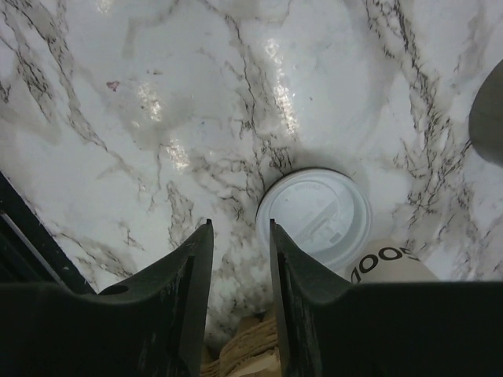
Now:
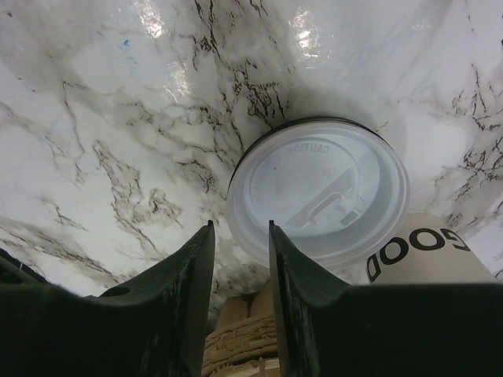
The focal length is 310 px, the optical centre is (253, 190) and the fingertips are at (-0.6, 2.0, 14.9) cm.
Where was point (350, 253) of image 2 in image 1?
[337, 263]
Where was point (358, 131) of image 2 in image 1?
[338, 175]
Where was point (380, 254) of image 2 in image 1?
[359, 266]
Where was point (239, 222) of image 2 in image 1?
[258, 244]
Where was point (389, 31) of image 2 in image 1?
[351, 120]
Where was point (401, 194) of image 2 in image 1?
[367, 219]
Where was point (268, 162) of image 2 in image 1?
[282, 196]
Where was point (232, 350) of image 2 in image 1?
[252, 346]
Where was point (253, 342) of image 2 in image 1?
[269, 337]
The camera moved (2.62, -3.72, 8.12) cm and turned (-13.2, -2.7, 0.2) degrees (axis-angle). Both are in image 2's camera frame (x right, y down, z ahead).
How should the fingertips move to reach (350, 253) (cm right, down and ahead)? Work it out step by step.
In image 1: (337, 263)
Lens distortion: small
With the camera's turn undone = (337, 263) rotated by (13.2, 2.7, -0.2) degrees = (351, 190)
Parallax in y = 190 − 253 = -63 px
Pixels from centre = 190 − 190 = 0 px
Depth = (focal length × move down − pixels from centre × move ahead) / parallax = (310 × (-3.72) − 0 × 8.12) / (-63) = (-1153.2 − 0) / (-63) = -1153.2 / (-63) = 18.3 cm
Right of the camera = (x − centre x) × depth / focal length = (350 − 253) × 18.3 / 310 = 5.7 cm
Down from the camera = (y − centre y) × depth / focal length = (253 − 190) × 18.3 / 310 = 3.7 cm
From the fingertips = (right, down, depth) − fingertips = (5.7, 3.7, 18.3) − (-0.6, 2.0, 14.9) = (6.3, 1.7, 3.4) cm
Between the fingers? no
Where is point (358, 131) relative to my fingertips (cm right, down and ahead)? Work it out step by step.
In image 1: (338, 175)
Lens distortion: small
With the camera's turn undone = (338, 175) rotated by (13.2, 2.7, -0.2) degrees = (358, 100)
Parallax in y = 100 − 131 = -31 px
Pixels from centre = 100 − 190 = -90 px
Depth = (focal length × move down − pixels from centre × move ahead) / parallax = (310 × (-3.72) − (-90) × 8.12) / (-31) = (-1153.2 − (-730.8)) / (-31) = -422.4 / (-31) = 13.6 cm
Right of the camera = (x − centre x) × depth / focal length = (358 − 253) × 13.6 / 310 = 4.6 cm
Down from the camera = (y − centre y) × depth / focal length = (131 − 190) × 13.6 / 310 = -2.6 cm
From the fingertips = (right, down, depth) − fingertips = (4.6, -2.6, 13.6) − (-0.6, 2.0, 14.9) = (5.2, -4.6, -1.3) cm
Between the fingers? no
